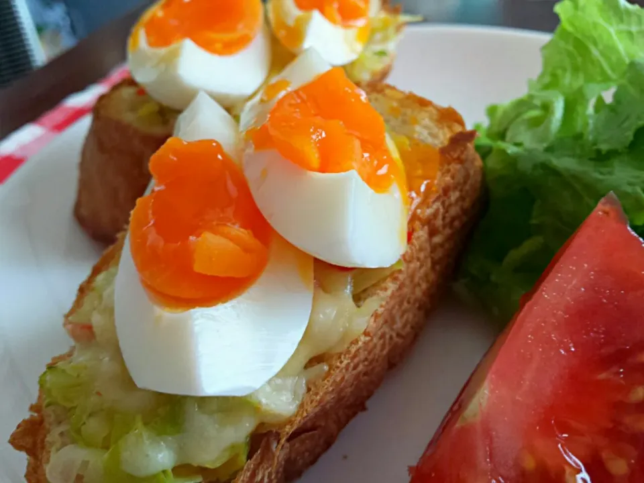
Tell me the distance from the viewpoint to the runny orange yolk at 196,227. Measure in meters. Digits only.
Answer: 0.157
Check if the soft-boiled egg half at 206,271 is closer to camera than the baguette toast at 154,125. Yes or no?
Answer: yes
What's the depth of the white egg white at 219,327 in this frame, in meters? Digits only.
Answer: 0.153
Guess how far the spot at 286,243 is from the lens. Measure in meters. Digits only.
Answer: 0.164
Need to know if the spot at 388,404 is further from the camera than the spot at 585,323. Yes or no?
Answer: yes
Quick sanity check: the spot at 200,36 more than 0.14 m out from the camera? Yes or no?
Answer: yes
